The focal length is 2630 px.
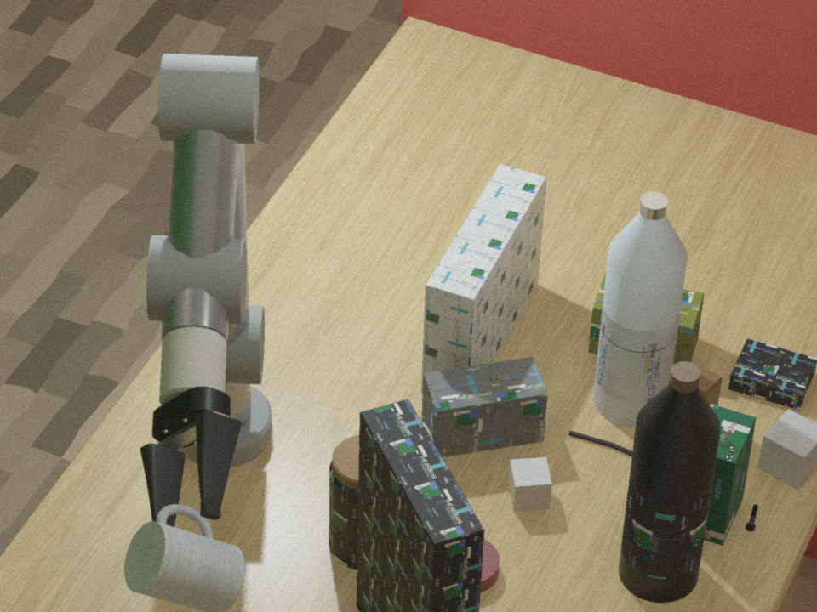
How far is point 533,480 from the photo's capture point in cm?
293.6

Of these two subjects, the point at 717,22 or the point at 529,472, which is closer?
the point at 529,472

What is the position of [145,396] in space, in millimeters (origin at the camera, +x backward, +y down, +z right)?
(-3075, 106, -308)

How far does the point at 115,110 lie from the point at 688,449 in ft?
7.262

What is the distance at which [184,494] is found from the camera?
9.723 feet

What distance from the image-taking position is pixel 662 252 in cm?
289.3

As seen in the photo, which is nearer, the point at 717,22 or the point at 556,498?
the point at 556,498

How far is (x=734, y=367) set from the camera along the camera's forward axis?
121.99 inches

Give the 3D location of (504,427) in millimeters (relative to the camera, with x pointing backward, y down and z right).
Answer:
(-3003, 138, 109)

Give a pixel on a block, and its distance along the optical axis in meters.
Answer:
(529, 484), 2.932 meters

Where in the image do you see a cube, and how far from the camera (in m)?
[790, 450], 2.962 m

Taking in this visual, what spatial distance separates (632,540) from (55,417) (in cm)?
154.3

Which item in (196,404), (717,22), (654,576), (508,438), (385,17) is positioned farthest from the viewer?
(385,17)

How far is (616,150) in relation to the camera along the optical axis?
3423 mm

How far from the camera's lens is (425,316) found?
3004 mm

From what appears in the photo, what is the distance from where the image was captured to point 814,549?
3953 mm

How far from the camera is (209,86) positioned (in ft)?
8.632

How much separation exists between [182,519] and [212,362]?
35.6 centimetres

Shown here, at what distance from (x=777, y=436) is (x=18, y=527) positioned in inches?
56.25
